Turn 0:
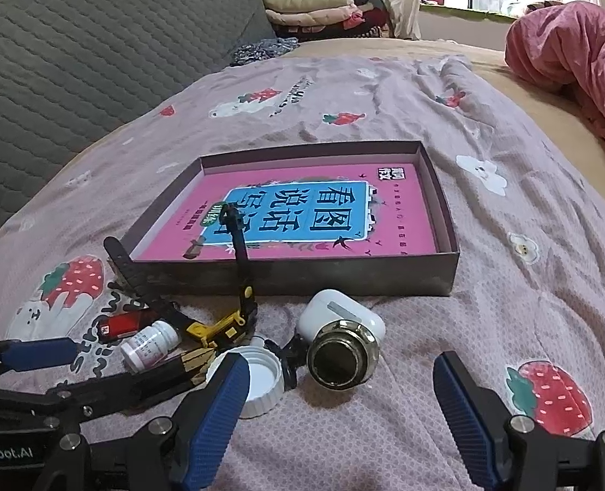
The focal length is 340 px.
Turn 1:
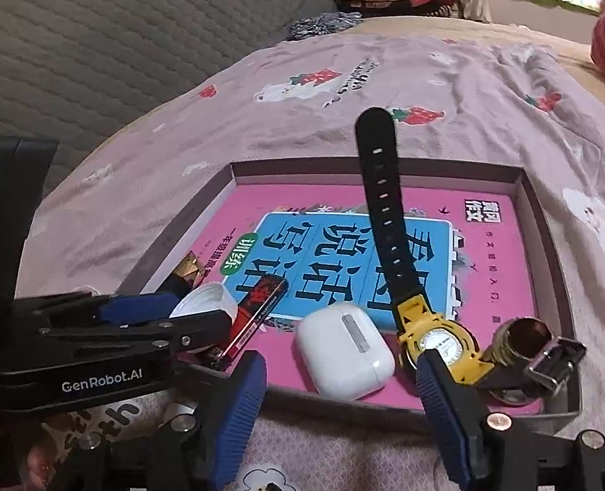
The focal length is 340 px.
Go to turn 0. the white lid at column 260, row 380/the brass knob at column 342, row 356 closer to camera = brass knob
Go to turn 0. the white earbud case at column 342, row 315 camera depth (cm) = 22.0
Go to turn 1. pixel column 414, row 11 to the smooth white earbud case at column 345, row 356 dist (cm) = 186.4
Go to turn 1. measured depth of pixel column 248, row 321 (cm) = 20.9
